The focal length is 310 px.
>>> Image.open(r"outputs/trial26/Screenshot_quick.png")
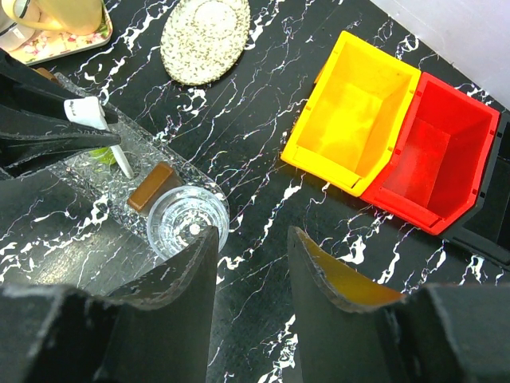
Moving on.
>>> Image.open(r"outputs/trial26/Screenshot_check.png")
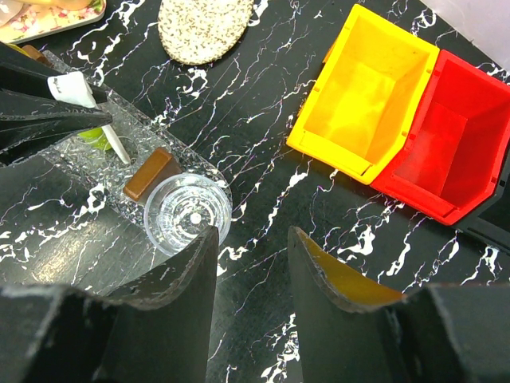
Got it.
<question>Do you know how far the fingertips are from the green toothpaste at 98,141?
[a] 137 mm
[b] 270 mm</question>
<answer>[b] 270 mm</answer>
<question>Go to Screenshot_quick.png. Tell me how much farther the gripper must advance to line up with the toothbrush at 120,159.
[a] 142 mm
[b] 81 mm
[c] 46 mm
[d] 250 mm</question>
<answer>[a] 142 mm</answer>
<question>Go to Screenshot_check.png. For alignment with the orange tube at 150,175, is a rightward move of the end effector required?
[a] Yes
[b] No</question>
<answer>[b] No</answer>
